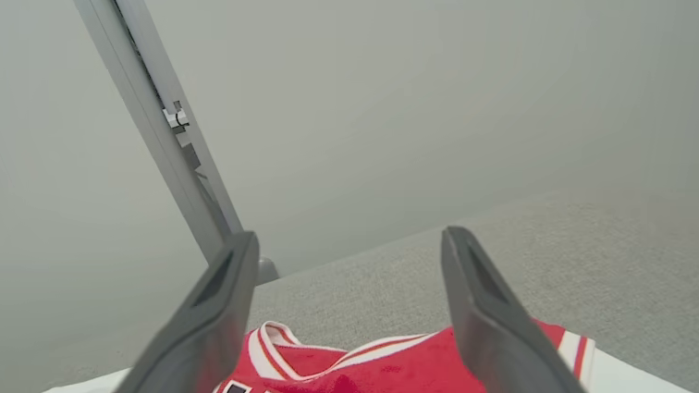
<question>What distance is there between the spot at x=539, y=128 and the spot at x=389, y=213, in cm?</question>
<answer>24.9 cm.</answer>
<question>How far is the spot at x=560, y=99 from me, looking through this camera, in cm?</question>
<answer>64.3 cm.</answer>
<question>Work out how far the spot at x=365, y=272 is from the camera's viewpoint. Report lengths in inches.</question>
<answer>15.0 in.</answer>
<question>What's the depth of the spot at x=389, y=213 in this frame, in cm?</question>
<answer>68.8 cm.</answer>
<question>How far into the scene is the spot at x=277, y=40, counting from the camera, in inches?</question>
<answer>21.9 in.</answer>
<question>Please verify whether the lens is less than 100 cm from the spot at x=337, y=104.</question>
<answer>Yes.</answer>
